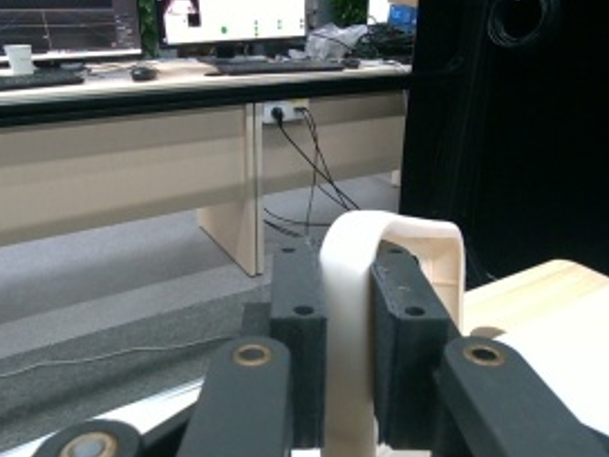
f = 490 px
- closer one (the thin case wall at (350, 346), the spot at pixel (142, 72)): thin case wall at (350, 346)
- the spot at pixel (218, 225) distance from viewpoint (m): 2.08
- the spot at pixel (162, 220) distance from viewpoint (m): 2.37
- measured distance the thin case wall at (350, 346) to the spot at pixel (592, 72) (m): 1.31
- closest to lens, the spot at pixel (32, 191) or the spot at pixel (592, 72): spot at pixel (592, 72)
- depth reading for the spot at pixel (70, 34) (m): 1.57
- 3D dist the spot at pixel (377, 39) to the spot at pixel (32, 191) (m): 1.42
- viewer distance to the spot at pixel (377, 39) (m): 2.02
